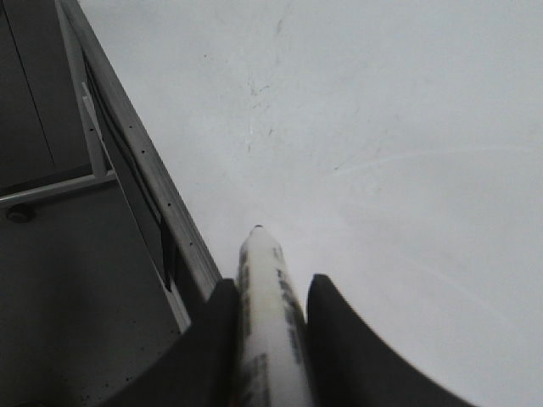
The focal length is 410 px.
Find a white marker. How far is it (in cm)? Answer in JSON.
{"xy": [274, 377], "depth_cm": 7.6}
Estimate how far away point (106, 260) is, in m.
1.245
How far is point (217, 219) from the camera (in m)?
0.310
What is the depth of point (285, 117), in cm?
30.4
